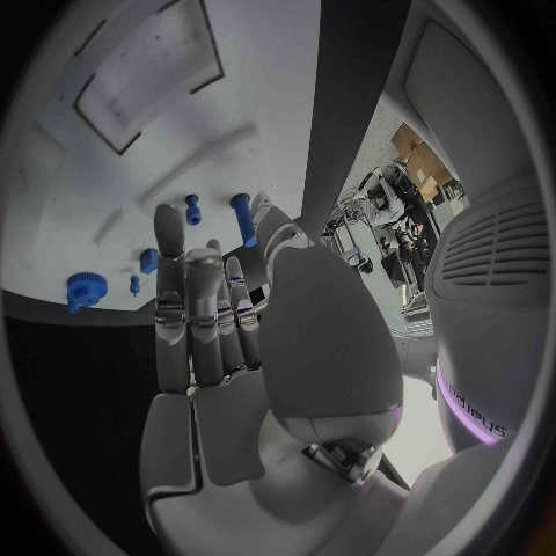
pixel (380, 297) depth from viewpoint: 111 in
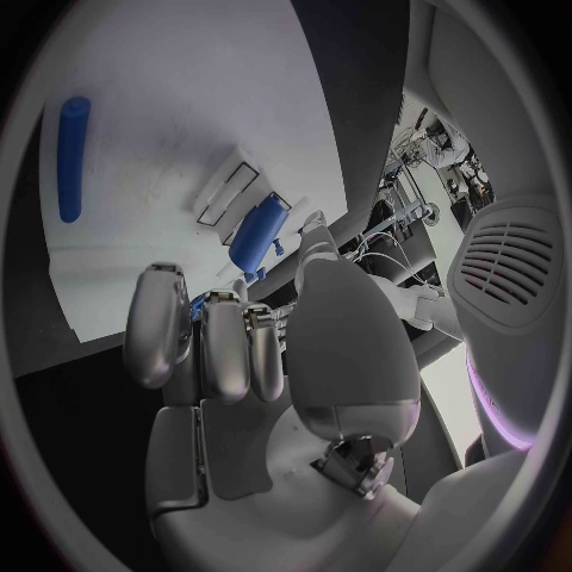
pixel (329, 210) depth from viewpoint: 10 in
